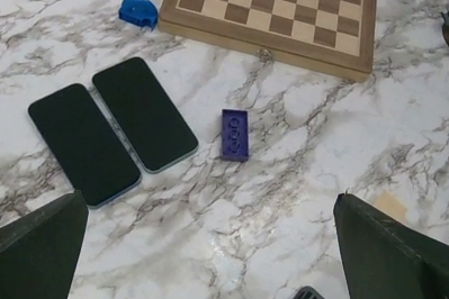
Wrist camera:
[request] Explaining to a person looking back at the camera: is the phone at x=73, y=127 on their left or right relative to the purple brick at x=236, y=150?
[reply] right
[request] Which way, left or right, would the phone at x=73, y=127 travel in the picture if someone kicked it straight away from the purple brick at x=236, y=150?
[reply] left
